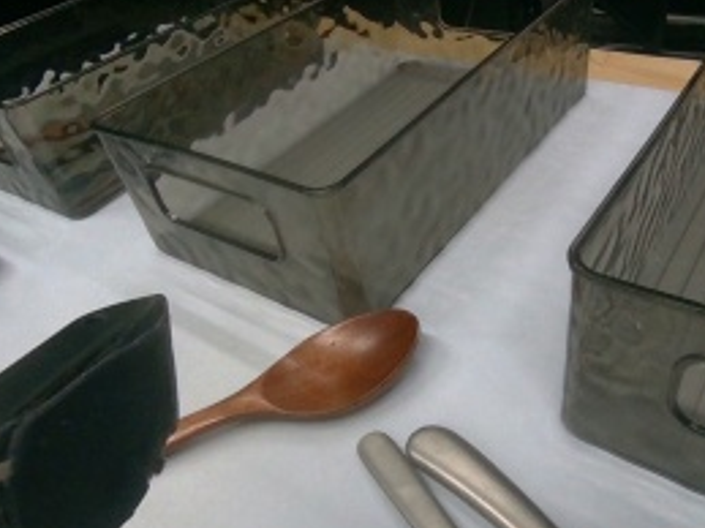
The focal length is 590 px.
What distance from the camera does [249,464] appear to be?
8.61 inches

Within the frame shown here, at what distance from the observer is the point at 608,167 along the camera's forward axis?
32.1 cm

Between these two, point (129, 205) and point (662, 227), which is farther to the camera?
point (129, 205)

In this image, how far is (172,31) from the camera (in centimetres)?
38.8

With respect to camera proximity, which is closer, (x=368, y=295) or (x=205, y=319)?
(x=368, y=295)

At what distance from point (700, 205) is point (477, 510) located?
19.1 cm

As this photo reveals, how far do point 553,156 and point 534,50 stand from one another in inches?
2.47

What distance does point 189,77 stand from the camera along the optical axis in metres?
0.329

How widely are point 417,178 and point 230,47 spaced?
0.520ft

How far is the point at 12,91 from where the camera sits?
469mm

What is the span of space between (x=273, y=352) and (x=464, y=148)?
0.419 ft

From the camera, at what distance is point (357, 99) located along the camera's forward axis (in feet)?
1.425

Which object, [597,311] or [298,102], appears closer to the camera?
[597,311]

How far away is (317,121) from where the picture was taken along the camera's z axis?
0.413 metres

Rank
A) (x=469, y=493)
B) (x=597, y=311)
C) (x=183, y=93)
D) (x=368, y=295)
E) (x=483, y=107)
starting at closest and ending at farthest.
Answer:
(x=597, y=311) → (x=469, y=493) → (x=368, y=295) → (x=483, y=107) → (x=183, y=93)

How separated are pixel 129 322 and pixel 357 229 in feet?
0.505

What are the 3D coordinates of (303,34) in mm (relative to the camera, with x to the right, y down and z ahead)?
(-30, -145, 382)

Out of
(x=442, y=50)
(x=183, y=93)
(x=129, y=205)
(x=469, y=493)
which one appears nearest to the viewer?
(x=469, y=493)

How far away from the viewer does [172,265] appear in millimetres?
324

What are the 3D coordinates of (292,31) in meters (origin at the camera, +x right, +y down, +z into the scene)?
(-0.036, -0.144, 0.375)

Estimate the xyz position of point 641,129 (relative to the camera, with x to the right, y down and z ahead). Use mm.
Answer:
(173, -81, 344)

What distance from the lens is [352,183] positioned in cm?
21.4

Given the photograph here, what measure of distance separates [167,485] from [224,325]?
81mm
